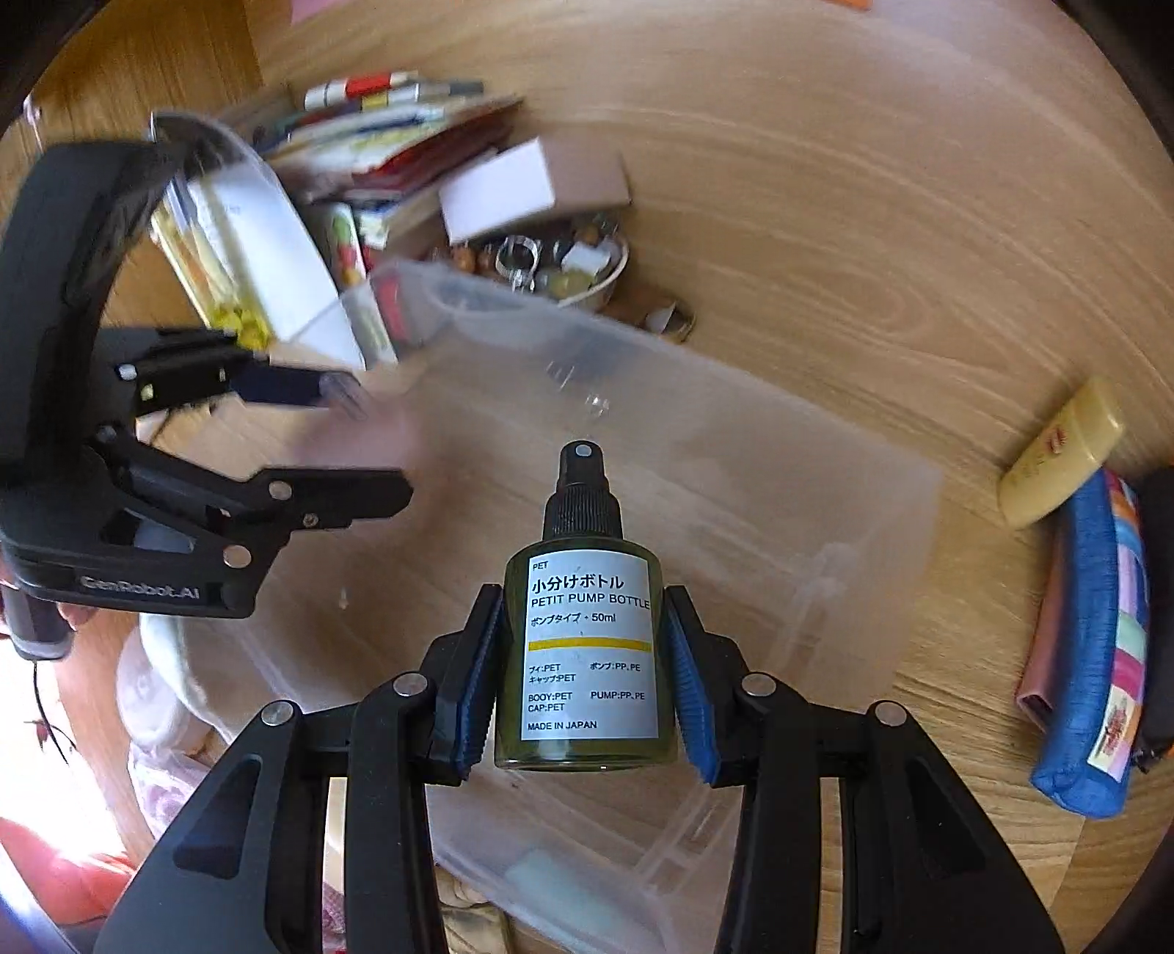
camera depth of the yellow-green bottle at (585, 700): 83 mm.
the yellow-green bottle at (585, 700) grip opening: 35 mm.
